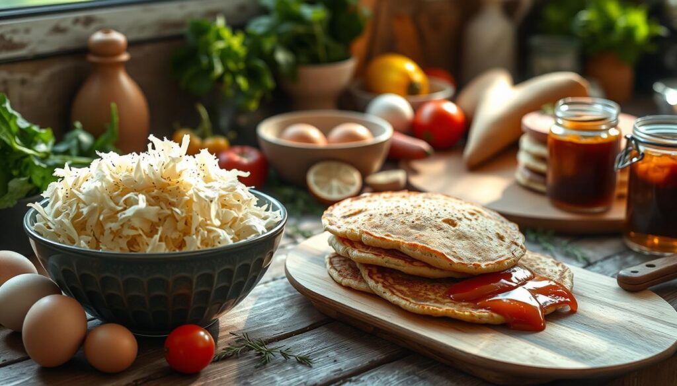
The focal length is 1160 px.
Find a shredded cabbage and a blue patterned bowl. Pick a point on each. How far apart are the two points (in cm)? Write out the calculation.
Shredded cabbage: at (151, 202), depth ≈ 92.1 cm
Blue patterned bowl: at (160, 278), depth ≈ 90.5 cm
Offset across the image ≈ 6.0 cm
Depth offset = 92.1 - 90.5 = 1.6 cm
Straight-line distance = √(offset across the image² + depth offset²) = √(6.0² + 1.6²) = 6.2 cm
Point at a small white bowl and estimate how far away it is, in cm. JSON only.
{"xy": [314, 154], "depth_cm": 132.9}
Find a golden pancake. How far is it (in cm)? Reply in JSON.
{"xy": [436, 290], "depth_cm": 98.4}
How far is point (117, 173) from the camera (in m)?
0.95
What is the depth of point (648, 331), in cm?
95.4
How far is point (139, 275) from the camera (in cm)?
90.0
